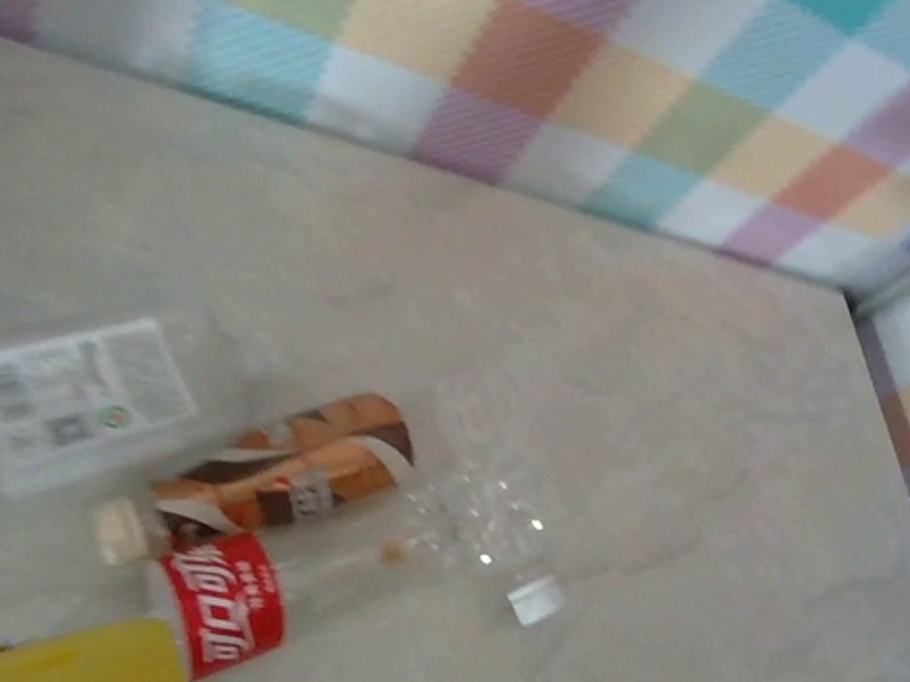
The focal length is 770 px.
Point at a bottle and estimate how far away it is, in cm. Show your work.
Position in the image: (338, 454)
Opposite edges: (237, 438), (266, 527)
Size in pixels = √((266 − 237)² + (527 − 438)²) = 94 px
Physical size ≈ 5.1 cm
Distance from the camera = focal length × physical size ÷ size in pixels = 770 × 5.1 ÷ 94 = 41.8 cm
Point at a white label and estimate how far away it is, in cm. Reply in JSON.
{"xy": [65, 395], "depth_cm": 36.9}
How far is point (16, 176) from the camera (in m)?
0.454
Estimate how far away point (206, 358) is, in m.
0.415
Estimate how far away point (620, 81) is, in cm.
60.1
